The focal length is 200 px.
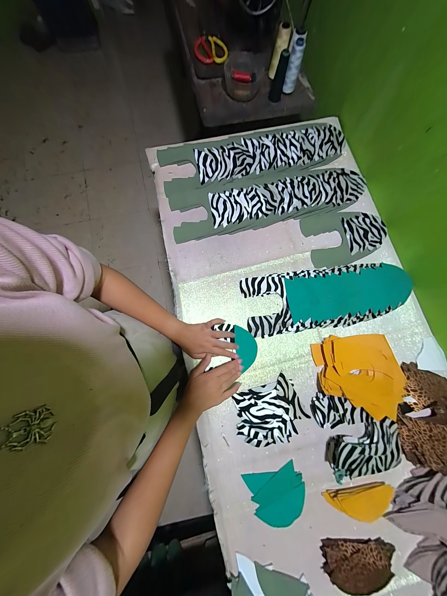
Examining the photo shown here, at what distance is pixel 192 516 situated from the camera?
0.997 meters

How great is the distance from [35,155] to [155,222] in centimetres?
92.2

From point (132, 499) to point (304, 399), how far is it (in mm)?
373

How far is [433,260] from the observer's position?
505 mm

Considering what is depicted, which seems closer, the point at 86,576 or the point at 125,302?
the point at 86,576

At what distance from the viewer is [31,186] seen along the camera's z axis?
1.303 m

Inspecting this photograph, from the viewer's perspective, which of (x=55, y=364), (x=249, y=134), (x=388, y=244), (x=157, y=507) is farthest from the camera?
(x=249, y=134)

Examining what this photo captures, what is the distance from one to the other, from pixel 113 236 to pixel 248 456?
4.642 ft

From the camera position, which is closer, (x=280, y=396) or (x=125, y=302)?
(x=125, y=302)

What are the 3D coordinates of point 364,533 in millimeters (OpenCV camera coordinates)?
(289, 484, 404)

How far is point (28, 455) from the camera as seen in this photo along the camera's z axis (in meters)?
0.155

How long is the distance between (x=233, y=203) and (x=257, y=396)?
508mm

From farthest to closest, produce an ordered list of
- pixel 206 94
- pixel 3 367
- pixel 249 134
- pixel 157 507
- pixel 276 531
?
pixel 206 94 → pixel 249 134 → pixel 276 531 → pixel 157 507 → pixel 3 367

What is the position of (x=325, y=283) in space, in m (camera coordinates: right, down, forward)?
(0.266, -0.039, 0.512)

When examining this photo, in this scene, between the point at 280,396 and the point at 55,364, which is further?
the point at 280,396

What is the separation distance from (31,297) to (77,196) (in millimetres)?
1542

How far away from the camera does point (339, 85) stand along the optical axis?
2.069 feet

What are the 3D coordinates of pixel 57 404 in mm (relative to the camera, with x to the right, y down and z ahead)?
(-151, 97, 180)

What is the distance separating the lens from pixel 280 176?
1.906 feet

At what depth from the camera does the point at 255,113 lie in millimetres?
646

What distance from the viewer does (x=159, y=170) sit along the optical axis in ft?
1.901

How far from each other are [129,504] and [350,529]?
45.5cm

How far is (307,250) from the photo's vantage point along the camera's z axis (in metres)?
0.544
